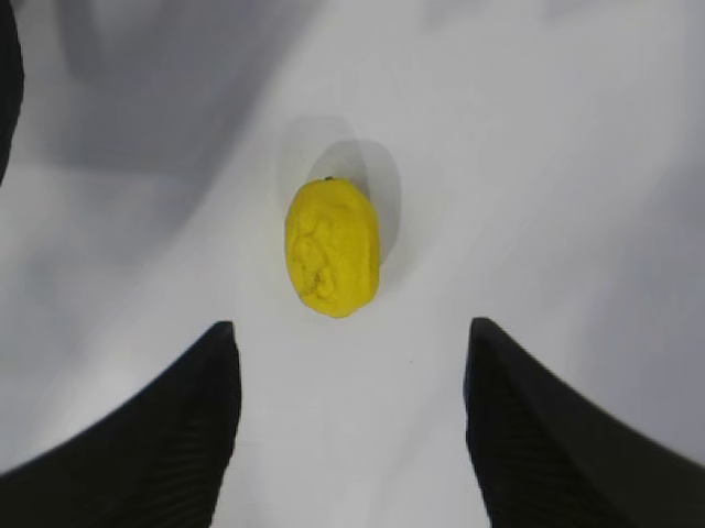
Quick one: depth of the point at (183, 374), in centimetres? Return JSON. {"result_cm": 9.2}
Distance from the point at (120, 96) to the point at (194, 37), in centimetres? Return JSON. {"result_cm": 4.6}
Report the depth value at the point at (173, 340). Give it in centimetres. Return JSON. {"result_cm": 29.2}
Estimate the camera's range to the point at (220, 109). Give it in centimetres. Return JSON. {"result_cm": 27.4}
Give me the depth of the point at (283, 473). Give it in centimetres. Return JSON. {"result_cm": 31.2}
